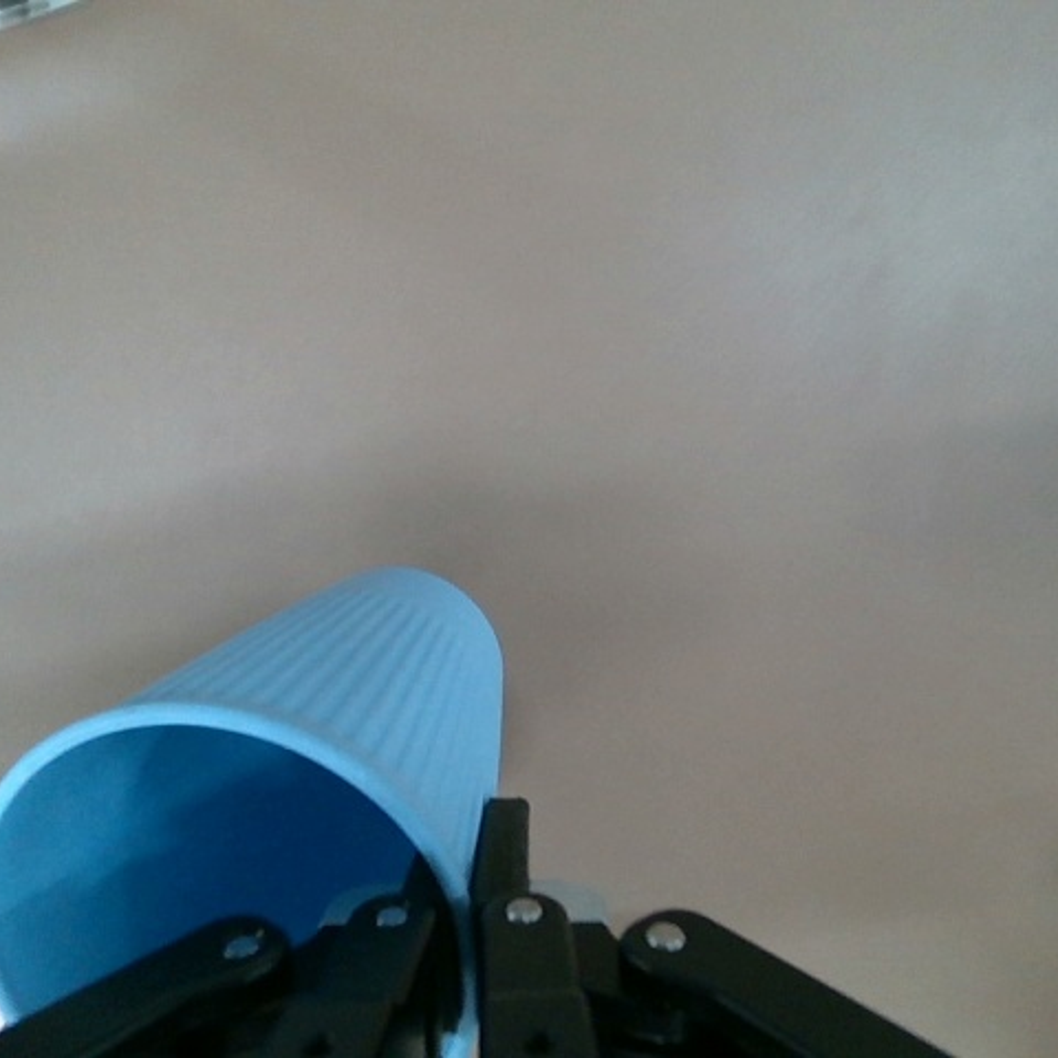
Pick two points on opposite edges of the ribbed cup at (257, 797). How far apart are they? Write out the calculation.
True span ≈ 7.2 cm
Endpoints: (6, 777), (478, 816)
Apparent span = √((478 − 6)² + (816 − 777)²) = 474 px
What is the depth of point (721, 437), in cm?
49.6
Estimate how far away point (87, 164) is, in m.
0.524
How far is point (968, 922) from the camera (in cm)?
52.9
